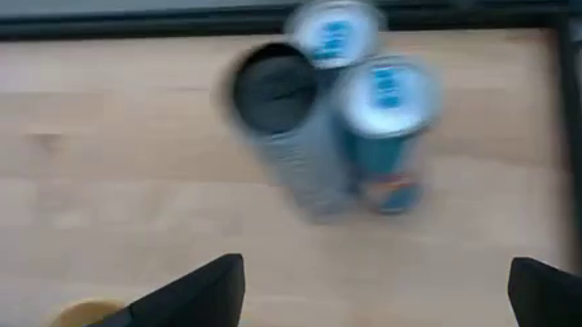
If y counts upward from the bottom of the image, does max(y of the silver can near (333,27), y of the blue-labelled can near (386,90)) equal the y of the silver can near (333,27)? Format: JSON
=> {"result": "yes"}
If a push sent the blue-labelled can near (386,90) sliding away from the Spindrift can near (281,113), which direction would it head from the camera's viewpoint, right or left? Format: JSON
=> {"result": "right"}
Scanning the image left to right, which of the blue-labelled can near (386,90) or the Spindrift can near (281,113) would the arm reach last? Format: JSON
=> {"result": "the blue-labelled can"}
